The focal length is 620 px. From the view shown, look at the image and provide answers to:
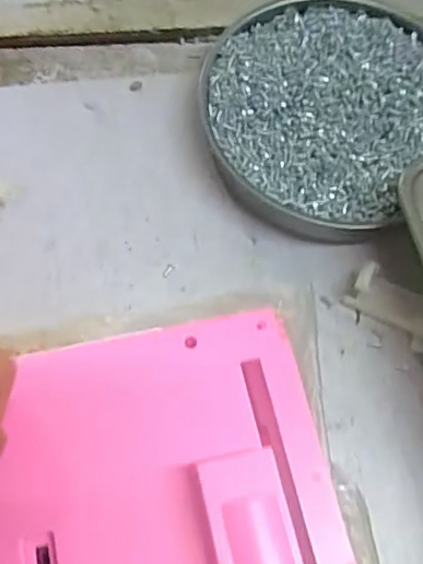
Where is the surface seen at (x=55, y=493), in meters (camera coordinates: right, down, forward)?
(-0.050, 0.067, 0.196)

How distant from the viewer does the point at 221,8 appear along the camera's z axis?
1.102 ft

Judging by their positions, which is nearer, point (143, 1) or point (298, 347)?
point (298, 347)

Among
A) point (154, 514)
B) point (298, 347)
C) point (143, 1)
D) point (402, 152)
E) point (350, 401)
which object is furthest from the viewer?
point (143, 1)

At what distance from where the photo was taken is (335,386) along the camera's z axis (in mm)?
273

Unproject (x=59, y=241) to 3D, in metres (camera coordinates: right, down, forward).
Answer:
(-0.072, -0.019, 0.289)

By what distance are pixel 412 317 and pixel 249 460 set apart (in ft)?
0.425

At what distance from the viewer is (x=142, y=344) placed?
217 mm

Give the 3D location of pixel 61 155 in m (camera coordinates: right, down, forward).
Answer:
(-0.076, -0.064, 0.309)

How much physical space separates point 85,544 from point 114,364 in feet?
0.188

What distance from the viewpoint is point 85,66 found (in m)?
0.330

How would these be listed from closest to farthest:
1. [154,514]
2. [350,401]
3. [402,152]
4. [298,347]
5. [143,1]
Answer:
[154,514] → [298,347] → [350,401] → [402,152] → [143,1]

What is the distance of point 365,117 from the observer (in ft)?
1.011

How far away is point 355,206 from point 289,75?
0.079 meters

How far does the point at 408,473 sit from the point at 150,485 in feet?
0.399

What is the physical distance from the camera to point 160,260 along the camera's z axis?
0.290 meters

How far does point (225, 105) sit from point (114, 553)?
20.8 centimetres

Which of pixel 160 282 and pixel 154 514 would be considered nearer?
pixel 154 514

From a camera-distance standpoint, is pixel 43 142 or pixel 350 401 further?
pixel 43 142

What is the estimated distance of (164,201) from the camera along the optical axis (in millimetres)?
298

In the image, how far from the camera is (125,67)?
1.084 ft

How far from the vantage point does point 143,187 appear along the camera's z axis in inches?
11.85

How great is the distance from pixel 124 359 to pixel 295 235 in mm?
118
